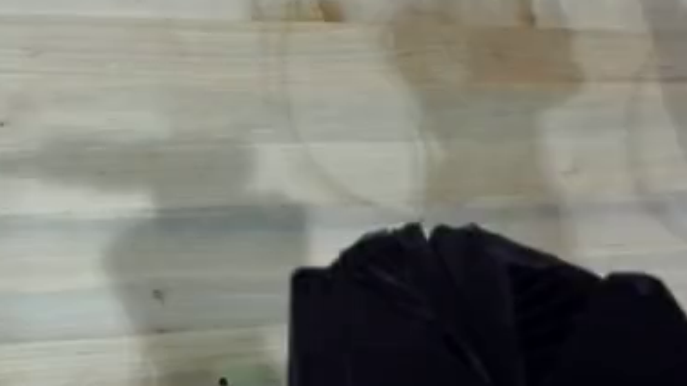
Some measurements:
**Please verify whether the lens is less than 0.92 metres from point 102,19.
a: Yes b: No**
a

**Depth of point 41,217 from the viewer?
a: 0.65 metres b: 0.31 metres c: 0.45 metres**
c

**What depth does the camera see point 563,199 at?
a: 0.39 metres b: 0.58 metres**
b

**How far off is point 341,91 from whoever took this picture?
a: 0.14 metres b: 0.99 metres c: 0.27 metres d: 0.52 metres**
d

**Along the viewing direction, how far away is point 460,201?
a: 0.55 metres b: 5.50 metres c: 1.18 metres d: 2.55 metres**
a

